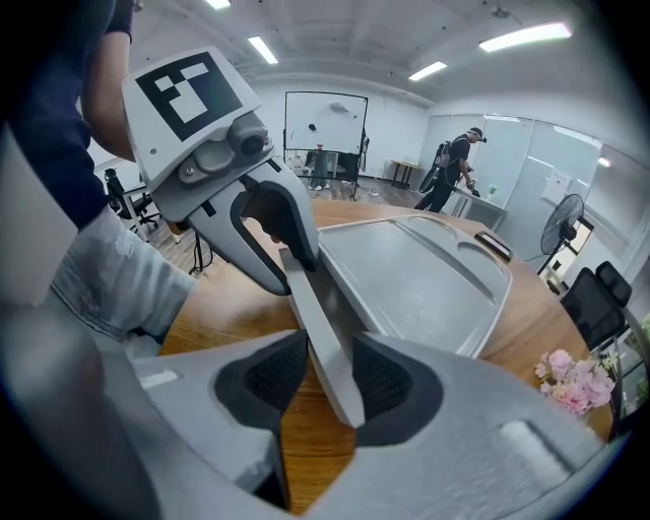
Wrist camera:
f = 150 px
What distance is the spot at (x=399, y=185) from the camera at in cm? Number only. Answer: 436.4
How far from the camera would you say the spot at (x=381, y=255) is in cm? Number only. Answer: 16.8
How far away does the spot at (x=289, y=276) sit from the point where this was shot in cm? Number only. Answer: 14.4
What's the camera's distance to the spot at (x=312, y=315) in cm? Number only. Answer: 12.2
